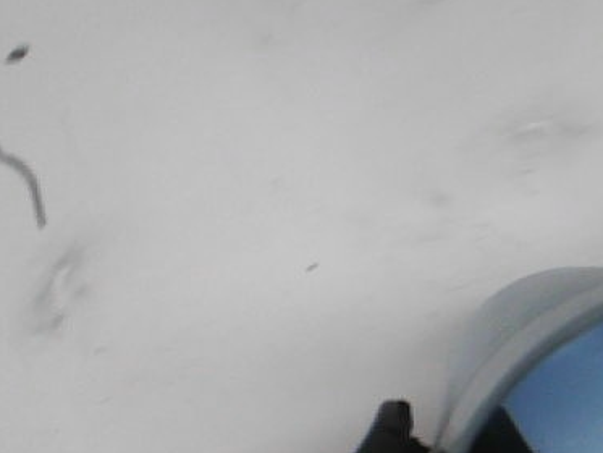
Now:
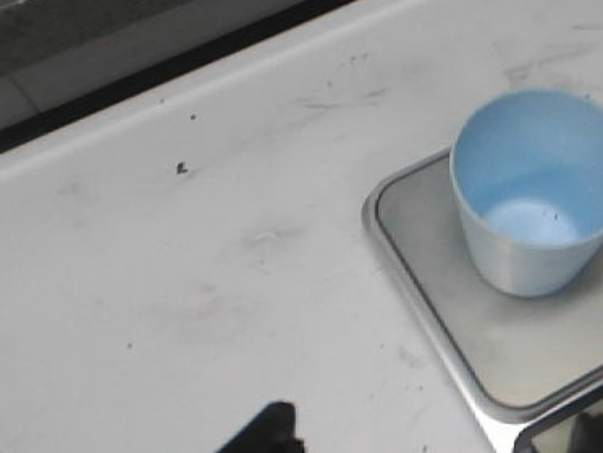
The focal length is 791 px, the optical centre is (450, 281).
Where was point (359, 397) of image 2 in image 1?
out of view
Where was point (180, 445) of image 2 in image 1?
hidden
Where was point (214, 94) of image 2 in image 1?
out of view
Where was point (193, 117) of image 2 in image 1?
out of view
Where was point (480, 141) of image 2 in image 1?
out of view
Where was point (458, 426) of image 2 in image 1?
out of view
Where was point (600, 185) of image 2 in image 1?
out of view
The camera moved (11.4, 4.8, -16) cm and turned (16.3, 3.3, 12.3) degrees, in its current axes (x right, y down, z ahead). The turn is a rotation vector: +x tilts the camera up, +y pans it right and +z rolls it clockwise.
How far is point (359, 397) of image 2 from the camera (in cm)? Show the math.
Match in image 1: out of view, so can't triangulate
Depth ≈ 40.5 cm
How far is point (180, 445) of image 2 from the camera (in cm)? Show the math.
Match in image 1: hidden, so can't triangulate
Depth ≈ 39.5 cm
